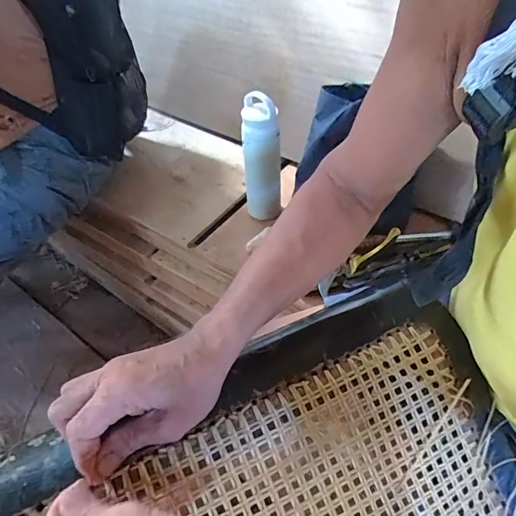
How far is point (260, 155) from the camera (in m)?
0.725
